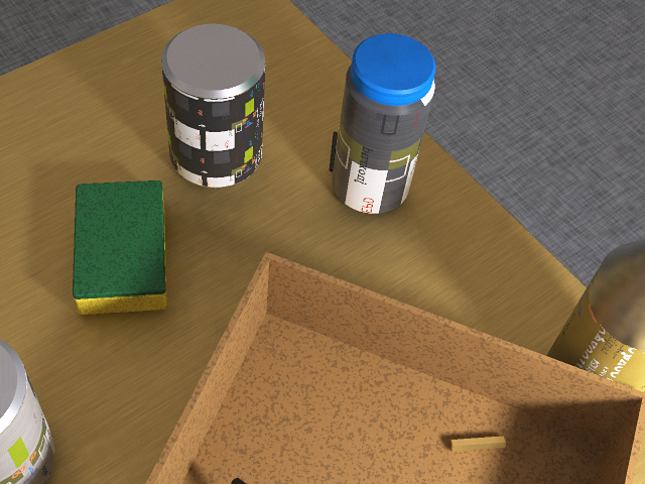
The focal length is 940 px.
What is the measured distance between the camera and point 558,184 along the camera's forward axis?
1832 mm

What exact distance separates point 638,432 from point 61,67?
0.542 metres

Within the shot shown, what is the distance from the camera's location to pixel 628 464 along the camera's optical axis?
1.835 ft

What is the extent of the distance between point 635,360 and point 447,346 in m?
0.119

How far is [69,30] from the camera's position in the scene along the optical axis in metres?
1.960

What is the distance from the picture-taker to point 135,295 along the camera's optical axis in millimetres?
658

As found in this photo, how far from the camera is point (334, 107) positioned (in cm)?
80.0

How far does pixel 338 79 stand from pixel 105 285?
29.0 cm

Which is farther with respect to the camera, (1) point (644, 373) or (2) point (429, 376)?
(2) point (429, 376)

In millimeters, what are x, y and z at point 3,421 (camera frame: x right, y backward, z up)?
(-172, -508, -97)

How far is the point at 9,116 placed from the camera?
0.767m

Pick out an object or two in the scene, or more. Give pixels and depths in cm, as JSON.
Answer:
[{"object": "can", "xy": [214, 104], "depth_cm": 65.8}, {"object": "jar", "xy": [382, 121], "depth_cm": 64.5}, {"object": "sponge", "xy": [119, 247], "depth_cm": 67.1}]

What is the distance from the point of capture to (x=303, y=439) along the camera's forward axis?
62.8 centimetres

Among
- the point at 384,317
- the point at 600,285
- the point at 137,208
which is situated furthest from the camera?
the point at 137,208

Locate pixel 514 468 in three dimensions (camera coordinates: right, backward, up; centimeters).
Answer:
(12.8, -62.8, -15.1)

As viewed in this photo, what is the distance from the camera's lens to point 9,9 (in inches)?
78.00

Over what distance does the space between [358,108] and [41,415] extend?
0.943 feet

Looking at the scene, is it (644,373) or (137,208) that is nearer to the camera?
(644,373)
